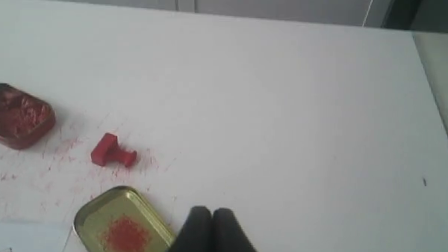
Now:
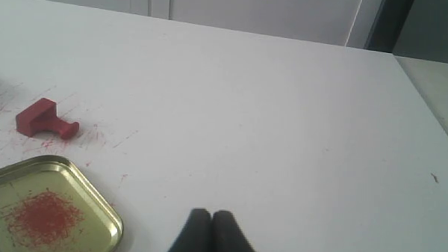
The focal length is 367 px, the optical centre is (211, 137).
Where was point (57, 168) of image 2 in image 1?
[128, 195]
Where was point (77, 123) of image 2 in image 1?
[135, 152]
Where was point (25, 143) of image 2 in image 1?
[100, 173]
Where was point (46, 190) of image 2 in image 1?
[123, 215]
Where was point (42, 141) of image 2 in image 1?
[112, 170]
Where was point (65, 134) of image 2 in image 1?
[128, 163]
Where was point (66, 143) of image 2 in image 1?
[129, 170]
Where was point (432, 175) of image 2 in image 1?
[423, 178]
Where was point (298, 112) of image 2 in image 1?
[313, 119]
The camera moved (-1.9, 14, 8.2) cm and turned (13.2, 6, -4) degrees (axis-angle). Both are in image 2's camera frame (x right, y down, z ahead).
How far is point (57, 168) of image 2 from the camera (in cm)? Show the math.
Same point in image 1: (128, 195)
Lens distortion: small
Corrected for the turn = (128, 195) rotated by (-13.2, -6, 4) degrees = (72, 282)
Parallax in y = 282 − 168 = 114 px
Pixels from centre = 282 − 137 = 145 px
Depth = (focal length × move down − pixels from centre × move ahead) / parallax = (367 × 14 − 145 × 8.2) / 114 = (5138 − 1189) / 114 = 3949 / 114 = 34.6 cm
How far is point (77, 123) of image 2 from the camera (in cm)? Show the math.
Same point in image 1: (135, 152)
Lens distortion: small
Corrected for the turn = (135, 152) rotated by (-13.2, -6, 4) degrees = (86, 234)
Parallax in y = 234 − 123 = 111 px
Pixels from centre = 234 − 137 = 97 px
Depth = (focal length × move down − pixels from centre × move ahead) / parallax = (367 × 14 − 97 × 8.2) / 111 = (5138 − 795.4) / 111 = 4342.6 / 111 = 39.1 cm
